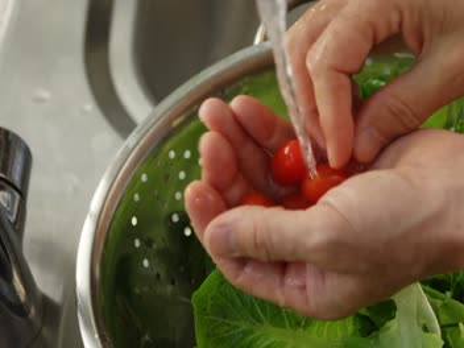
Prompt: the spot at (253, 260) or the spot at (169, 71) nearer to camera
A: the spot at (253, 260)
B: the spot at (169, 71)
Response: A: the spot at (253, 260)

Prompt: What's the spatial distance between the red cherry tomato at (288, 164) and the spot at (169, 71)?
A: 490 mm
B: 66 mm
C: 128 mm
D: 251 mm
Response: D: 251 mm

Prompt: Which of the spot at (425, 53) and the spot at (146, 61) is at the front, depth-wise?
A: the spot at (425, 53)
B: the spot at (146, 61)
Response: A: the spot at (425, 53)

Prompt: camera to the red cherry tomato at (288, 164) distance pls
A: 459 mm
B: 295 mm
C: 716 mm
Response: C: 716 mm

